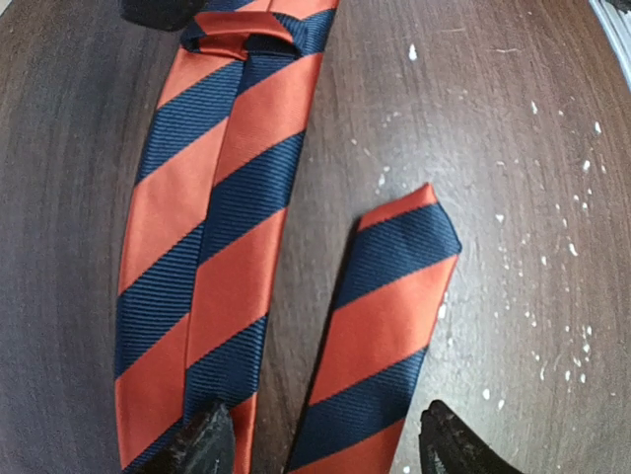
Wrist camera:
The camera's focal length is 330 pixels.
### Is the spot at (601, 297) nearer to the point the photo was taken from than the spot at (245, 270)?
no

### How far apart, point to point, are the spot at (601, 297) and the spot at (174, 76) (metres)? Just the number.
0.210

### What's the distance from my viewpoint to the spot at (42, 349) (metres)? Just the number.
0.089

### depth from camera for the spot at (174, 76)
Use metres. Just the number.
0.100

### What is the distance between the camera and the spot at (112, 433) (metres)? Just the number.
0.090

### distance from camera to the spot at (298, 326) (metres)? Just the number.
0.103

